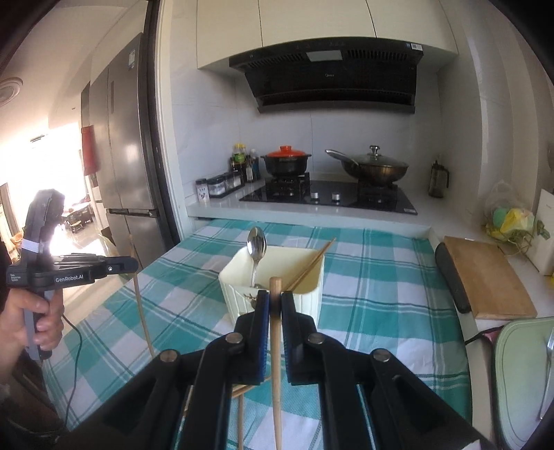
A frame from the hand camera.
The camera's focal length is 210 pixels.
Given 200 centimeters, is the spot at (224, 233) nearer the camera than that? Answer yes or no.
yes

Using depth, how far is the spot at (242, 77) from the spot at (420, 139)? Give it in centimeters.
115.4

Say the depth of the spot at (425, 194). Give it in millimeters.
902

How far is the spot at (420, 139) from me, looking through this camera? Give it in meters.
0.874

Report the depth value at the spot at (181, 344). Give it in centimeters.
34.7

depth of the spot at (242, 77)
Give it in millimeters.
1087

